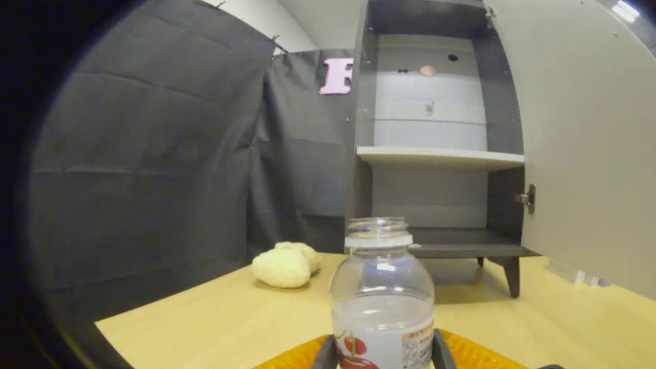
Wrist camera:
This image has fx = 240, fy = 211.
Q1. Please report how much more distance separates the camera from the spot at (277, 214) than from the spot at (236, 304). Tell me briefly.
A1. 81.6 cm farther.

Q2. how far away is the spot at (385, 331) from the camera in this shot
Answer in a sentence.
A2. I'd say 9.1 cm.

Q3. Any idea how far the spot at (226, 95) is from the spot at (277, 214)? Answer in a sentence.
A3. The distance is about 78.8 cm.

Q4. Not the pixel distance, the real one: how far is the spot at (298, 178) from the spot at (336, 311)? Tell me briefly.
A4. About 114.8 cm, straight-line.

